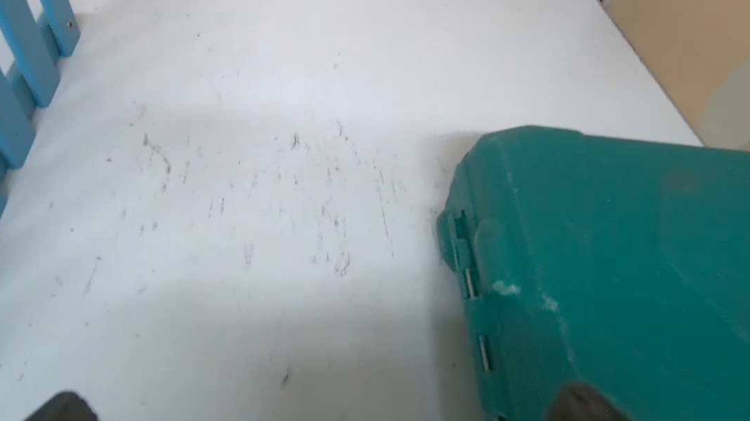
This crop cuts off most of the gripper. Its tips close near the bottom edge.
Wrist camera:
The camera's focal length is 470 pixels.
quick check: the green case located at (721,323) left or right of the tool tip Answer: right
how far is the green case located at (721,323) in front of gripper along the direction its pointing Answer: about 0.051 m
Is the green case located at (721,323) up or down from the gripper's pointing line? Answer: down
